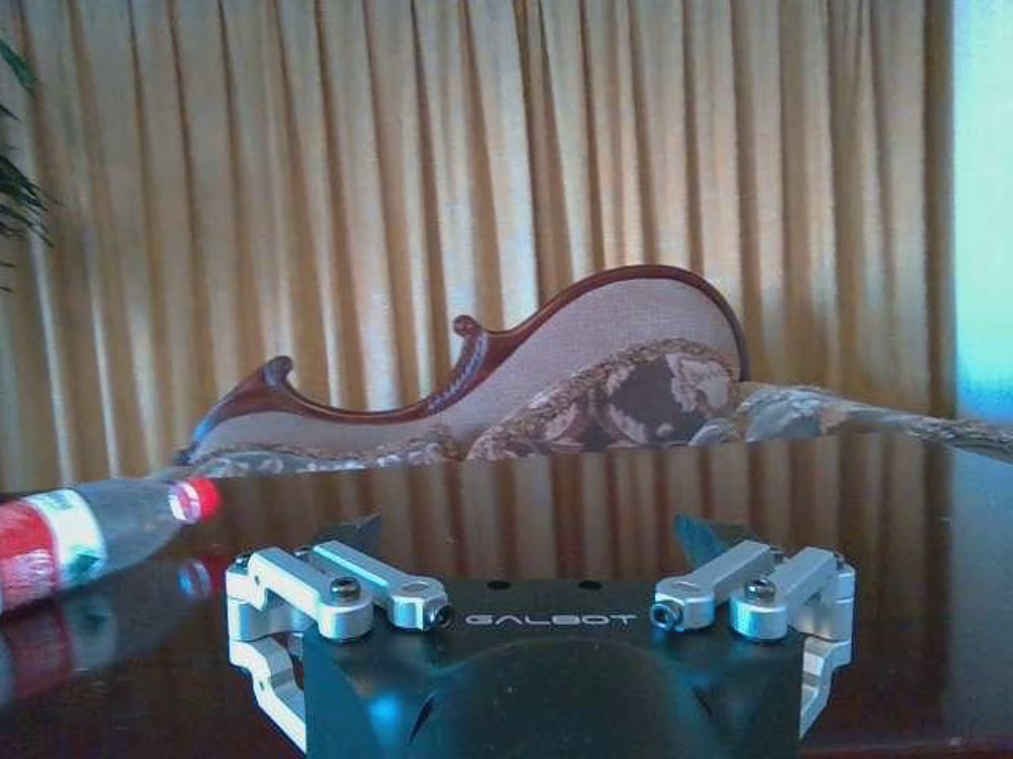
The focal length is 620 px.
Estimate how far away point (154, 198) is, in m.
2.31
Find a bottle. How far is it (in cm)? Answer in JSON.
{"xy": [65, 538], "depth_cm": 36.2}
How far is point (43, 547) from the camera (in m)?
0.35
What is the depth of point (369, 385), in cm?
237.3
